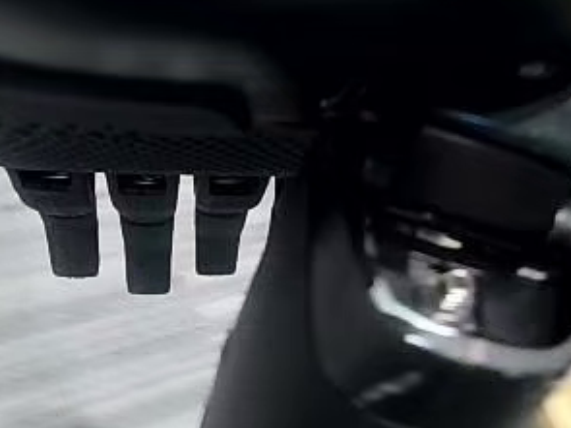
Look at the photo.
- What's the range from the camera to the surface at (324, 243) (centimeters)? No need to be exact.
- approx. 7cm
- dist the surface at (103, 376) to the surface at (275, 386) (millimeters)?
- approx. 552mm
